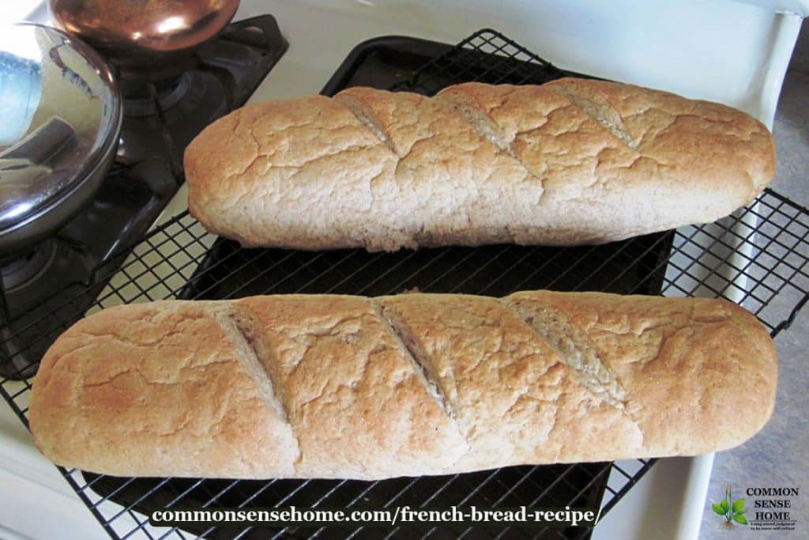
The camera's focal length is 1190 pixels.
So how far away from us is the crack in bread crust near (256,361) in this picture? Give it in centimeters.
57.6 centimeters.
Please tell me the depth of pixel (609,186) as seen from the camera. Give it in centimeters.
64.8 centimeters.
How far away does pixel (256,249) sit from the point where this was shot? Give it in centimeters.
67.7 centimeters.
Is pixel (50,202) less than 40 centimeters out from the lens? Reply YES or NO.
NO.
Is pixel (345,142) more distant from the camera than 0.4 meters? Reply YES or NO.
YES.
